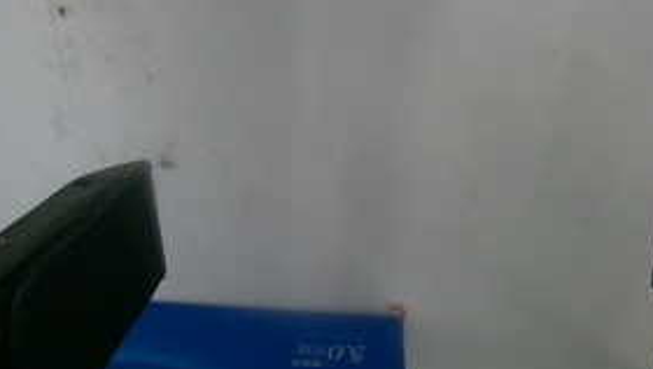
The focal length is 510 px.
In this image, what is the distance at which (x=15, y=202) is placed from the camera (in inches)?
9.98

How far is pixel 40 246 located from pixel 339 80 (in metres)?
0.160

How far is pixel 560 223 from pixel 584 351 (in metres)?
0.081

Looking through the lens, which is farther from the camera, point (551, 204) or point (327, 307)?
point (327, 307)

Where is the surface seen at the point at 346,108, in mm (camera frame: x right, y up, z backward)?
(9, 33, -217)

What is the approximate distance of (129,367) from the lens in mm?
232

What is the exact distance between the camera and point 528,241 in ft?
0.778

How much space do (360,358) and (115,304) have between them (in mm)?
171

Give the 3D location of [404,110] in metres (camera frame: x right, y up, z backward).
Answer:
(0.034, 0.032, -0.215)

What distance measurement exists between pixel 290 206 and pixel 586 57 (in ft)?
0.473

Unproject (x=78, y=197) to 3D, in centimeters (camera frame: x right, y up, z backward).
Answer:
(-3.8, -0.2, -8.0)

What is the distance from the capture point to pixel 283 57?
0.689 ft

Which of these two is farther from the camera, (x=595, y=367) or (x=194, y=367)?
(x=595, y=367)

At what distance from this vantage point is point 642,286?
0.242 m

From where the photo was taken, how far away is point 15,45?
0.716ft

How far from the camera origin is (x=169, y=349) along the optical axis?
0.242 m

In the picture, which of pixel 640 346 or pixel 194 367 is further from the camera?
pixel 640 346

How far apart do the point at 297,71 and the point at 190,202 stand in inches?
3.27

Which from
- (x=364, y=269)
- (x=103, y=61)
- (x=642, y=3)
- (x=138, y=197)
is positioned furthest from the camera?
(x=364, y=269)

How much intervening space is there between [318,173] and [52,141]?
123 millimetres

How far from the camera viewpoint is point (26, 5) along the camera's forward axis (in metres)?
0.210

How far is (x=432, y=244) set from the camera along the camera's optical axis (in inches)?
9.54

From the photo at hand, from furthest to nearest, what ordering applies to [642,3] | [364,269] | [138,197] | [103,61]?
[364,269], [103,61], [642,3], [138,197]
